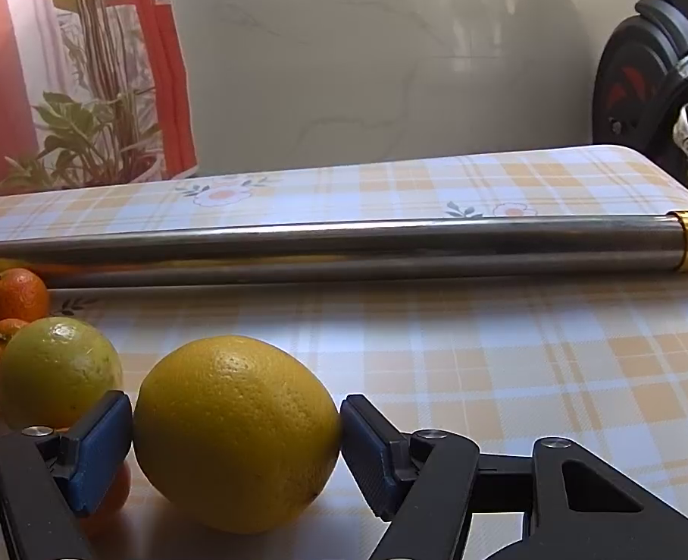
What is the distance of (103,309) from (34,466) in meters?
0.20

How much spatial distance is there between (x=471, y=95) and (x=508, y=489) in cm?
134.9

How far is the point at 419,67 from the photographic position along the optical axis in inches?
50.45

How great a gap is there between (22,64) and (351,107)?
0.77 meters

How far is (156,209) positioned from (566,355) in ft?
0.89

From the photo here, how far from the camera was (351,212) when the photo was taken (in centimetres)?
33.8

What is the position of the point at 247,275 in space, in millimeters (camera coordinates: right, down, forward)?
(-45, -2, 260)

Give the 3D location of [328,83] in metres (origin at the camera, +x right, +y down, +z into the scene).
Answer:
(-0.026, -0.464, 1.290)

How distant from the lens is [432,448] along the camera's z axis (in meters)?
0.10

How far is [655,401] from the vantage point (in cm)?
19.1

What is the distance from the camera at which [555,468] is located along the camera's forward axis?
0.08m

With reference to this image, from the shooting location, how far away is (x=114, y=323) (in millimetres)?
250

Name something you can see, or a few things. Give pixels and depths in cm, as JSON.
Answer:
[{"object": "long metal pole", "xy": [338, 249], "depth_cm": 25.5}, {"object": "greenish citrus", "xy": [57, 382], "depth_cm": 16.2}, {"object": "checked tabletop", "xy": [565, 388], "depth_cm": 20.1}, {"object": "yellow lemon", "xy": [237, 432], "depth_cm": 11.7}]

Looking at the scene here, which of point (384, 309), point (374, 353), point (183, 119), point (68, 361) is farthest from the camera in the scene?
point (183, 119)

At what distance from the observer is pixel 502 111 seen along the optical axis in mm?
1338

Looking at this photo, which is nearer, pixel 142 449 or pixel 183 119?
pixel 142 449

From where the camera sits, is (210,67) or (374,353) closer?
(374,353)

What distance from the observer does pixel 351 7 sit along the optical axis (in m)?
1.20
